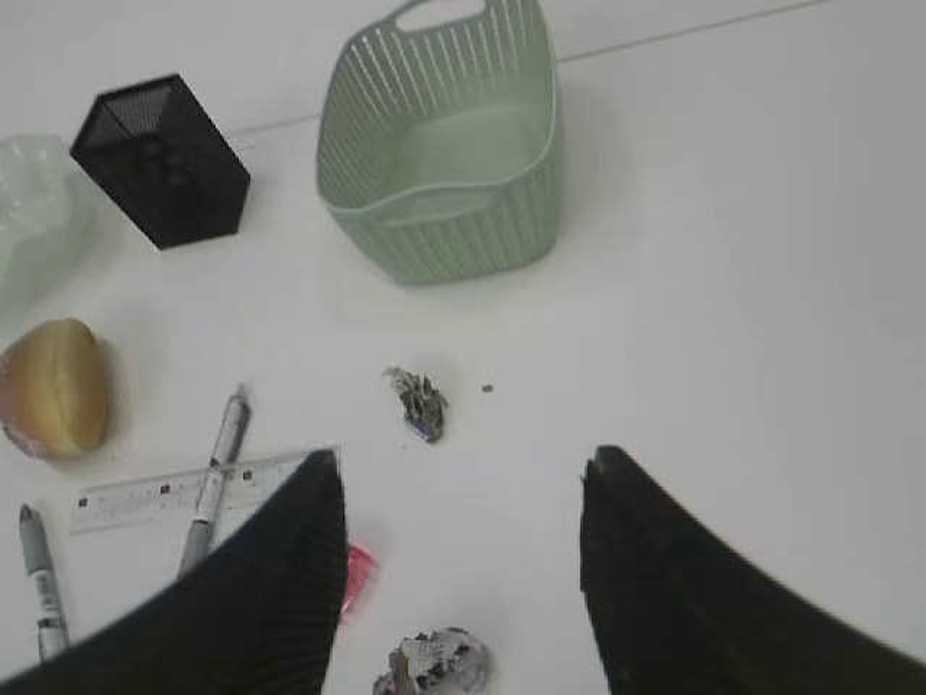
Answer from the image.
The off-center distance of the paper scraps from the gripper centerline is 20 millimetres to the left.
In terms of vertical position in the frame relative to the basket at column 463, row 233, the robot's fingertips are further down.
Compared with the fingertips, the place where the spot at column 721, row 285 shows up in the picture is higher.
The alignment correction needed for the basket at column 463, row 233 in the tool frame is 8 millimetres to the right and 55 millimetres down.
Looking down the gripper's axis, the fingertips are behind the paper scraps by 256 millimetres.
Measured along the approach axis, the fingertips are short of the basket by 308 millimetres.
